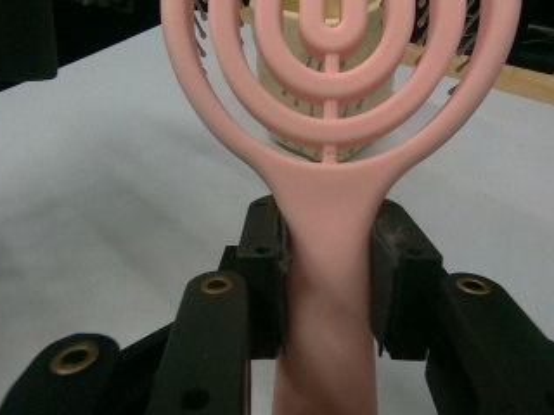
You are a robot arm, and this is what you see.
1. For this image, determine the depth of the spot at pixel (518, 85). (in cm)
38.6 centimeters
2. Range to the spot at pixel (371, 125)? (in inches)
2.8 inches
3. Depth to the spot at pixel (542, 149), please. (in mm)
282 millimeters
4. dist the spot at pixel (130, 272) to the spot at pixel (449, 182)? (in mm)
226 millimeters
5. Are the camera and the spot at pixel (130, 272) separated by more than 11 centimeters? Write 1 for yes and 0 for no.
1
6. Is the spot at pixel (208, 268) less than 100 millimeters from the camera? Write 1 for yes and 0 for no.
0
